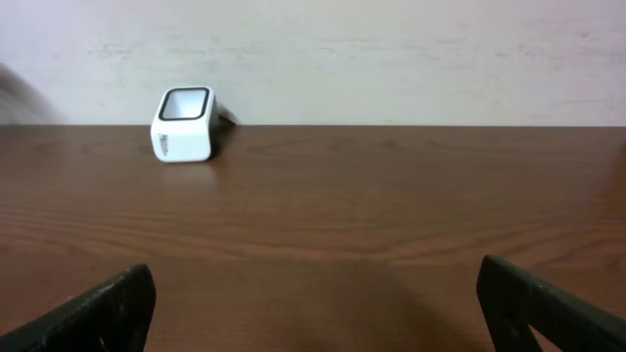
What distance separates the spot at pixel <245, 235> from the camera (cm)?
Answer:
Roughly 35.0 centimeters.
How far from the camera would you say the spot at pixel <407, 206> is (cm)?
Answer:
The camera is 38.3 centimeters from the spot at pixel <407, 206>.
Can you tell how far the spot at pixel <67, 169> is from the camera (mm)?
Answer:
I'd say 484 millimeters.
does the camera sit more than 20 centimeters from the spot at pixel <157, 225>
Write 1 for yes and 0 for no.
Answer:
1
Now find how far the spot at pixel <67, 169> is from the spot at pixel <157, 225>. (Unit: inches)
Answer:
Around 9.3 inches.
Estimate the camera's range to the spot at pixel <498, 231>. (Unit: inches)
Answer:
13.4 inches.
